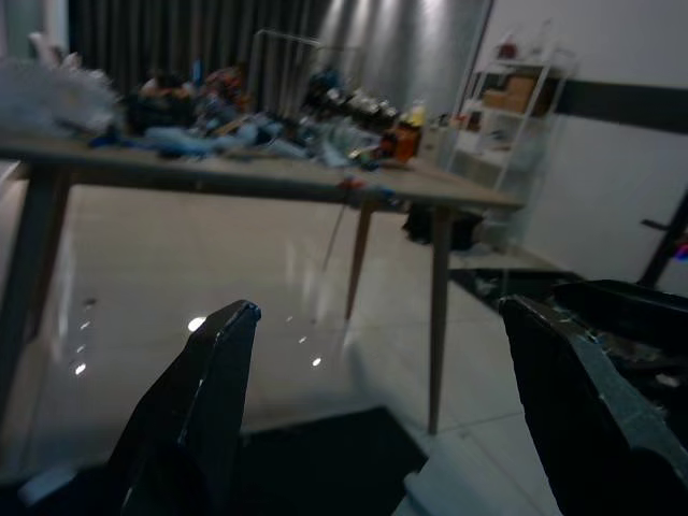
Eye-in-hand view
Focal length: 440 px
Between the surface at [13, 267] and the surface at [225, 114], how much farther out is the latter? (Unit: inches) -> 13.5
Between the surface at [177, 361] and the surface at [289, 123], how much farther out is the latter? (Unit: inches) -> 43.7
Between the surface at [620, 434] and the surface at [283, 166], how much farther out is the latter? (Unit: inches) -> 34.1
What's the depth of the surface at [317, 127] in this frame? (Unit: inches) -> 46.5
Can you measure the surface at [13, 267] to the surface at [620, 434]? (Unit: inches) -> 37.9
